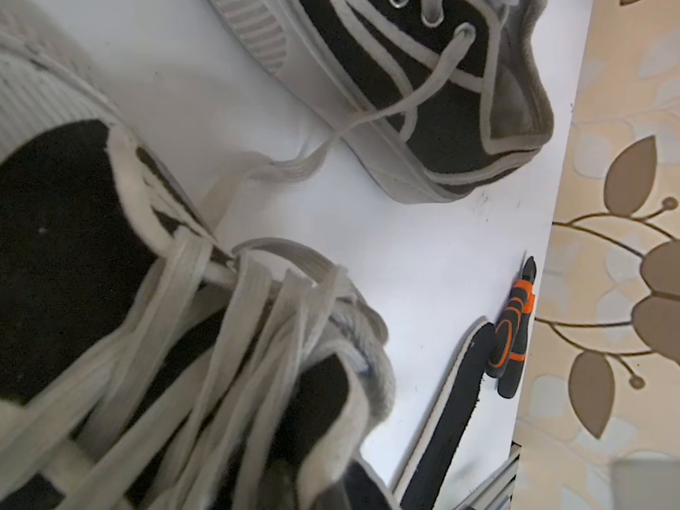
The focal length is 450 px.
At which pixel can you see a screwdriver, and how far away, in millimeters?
(514, 329), 510 millimeters

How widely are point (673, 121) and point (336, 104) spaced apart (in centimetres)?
65.0

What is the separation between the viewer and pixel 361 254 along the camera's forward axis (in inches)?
10.68

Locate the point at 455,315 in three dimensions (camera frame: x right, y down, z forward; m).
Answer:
(0.099, 0.049, 0.411)

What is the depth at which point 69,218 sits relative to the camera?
109 millimetres

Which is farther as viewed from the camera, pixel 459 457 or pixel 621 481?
pixel 459 457

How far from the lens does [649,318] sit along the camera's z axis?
25.65 inches

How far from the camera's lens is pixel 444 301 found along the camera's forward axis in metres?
0.385

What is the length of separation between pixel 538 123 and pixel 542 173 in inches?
13.67

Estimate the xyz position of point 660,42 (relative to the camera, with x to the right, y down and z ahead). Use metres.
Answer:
(0.445, -0.280, 0.656)

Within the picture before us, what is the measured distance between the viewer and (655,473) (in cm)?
9.6

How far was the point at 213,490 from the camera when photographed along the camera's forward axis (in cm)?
9.5

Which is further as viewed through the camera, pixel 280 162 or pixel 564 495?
pixel 564 495

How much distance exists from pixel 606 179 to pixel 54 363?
744mm

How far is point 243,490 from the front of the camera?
93 mm

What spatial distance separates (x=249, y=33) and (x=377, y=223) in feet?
0.469

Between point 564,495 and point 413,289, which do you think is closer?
point 413,289

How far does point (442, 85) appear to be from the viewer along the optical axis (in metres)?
0.182
